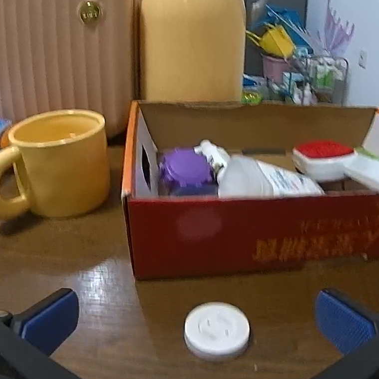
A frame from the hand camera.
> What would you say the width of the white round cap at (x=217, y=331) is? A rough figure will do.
roughly 4 centimetres
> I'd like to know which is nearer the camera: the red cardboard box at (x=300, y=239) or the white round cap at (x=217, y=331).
the white round cap
